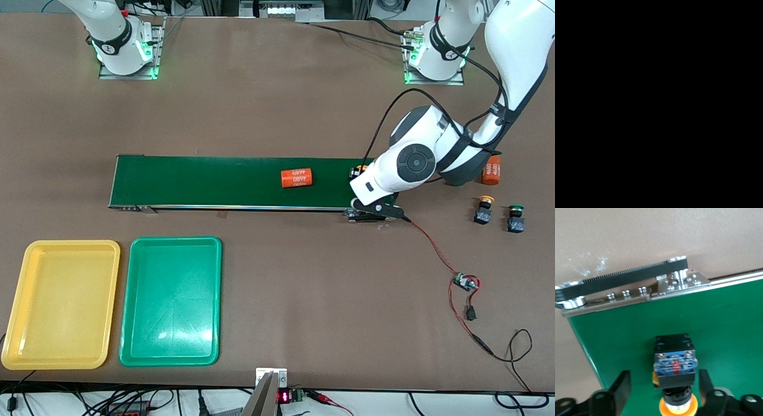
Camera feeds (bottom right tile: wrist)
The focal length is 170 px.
[request] The yellow button located at [674, 370] closer than 2 cm to the fingertips?
[reply] No.
